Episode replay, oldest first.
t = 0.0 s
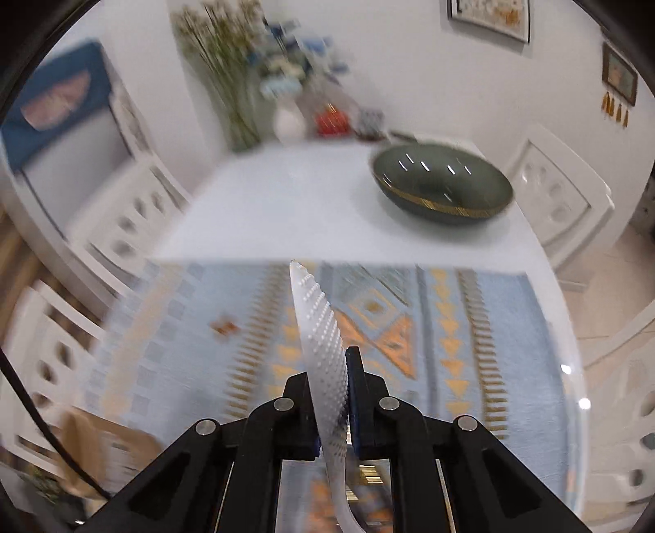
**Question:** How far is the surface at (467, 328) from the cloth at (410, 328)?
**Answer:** roughly 75 mm

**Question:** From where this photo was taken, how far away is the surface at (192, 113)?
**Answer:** roughly 490 mm

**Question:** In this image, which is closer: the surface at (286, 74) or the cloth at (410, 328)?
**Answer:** the cloth at (410, 328)

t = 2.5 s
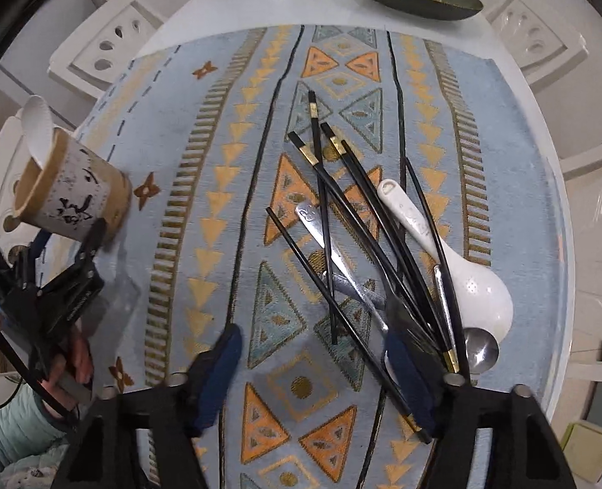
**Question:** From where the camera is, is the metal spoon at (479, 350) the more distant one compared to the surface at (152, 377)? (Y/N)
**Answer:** N

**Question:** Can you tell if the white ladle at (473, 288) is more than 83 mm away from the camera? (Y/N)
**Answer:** Y

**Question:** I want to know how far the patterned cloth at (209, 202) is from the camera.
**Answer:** roughly 219 mm

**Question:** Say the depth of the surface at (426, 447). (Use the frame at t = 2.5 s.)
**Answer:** roughly 145 mm

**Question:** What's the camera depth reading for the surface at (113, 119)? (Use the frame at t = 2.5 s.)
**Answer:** roughly 283 mm

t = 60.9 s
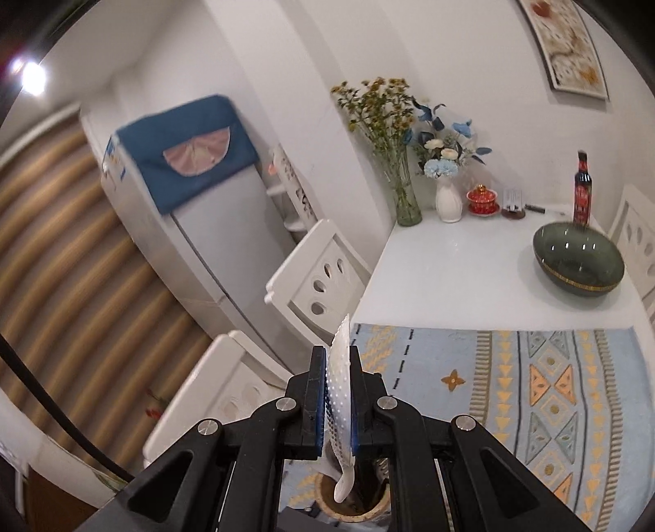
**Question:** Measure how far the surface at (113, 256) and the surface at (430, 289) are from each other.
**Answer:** roughly 1470 mm

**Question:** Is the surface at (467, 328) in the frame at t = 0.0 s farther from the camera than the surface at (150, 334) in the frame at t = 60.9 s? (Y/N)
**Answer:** N

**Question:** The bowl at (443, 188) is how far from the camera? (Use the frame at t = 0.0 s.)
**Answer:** roughly 433 mm

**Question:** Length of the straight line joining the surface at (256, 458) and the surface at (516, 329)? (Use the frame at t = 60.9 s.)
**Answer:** roughly 517 mm

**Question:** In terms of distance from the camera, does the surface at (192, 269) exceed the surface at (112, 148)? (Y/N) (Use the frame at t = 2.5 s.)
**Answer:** N

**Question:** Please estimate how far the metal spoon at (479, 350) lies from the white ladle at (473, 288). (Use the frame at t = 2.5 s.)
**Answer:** roughly 51 mm

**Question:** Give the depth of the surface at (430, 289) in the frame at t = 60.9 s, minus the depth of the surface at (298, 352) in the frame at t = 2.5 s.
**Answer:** 397 mm

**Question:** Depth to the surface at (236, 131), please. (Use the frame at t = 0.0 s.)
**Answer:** roughly 625 mm

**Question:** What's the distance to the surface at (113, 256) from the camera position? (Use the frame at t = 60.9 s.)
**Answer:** roughly 980 mm

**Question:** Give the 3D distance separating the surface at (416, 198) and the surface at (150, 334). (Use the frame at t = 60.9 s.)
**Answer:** roughly 1495 mm

